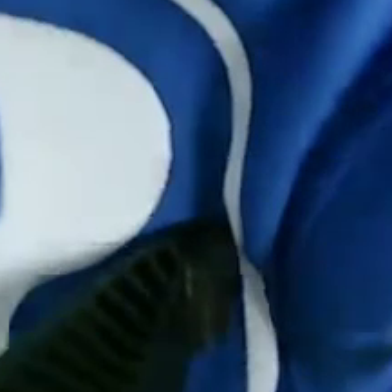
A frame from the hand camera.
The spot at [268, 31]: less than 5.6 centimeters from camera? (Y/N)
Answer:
N.
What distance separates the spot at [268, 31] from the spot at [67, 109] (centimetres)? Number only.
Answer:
2.9
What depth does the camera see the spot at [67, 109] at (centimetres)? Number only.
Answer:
11.2
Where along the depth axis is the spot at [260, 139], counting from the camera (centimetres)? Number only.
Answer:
10.9
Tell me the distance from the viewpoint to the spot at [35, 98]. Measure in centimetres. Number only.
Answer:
11.0
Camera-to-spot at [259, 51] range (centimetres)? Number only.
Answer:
10.5
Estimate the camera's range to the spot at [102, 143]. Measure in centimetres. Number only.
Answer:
11.4
